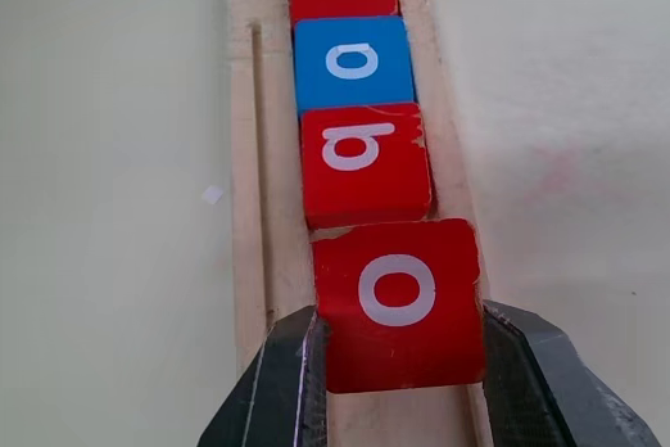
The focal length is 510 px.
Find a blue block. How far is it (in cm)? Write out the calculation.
Position in the image: (366, 53)
Opposite edges: (295, 68), (408, 55)
Apparent size = √((408 - 295)² + (68 - 55)²) = 114 px
Real size ≈ 3.0 cm
Distance from the camera = focal length · real size / apparent size = 510 · 3.0 / 114 = 13.4 cm
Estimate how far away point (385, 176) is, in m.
0.12
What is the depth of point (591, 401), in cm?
6.4
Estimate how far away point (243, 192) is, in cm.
12.6
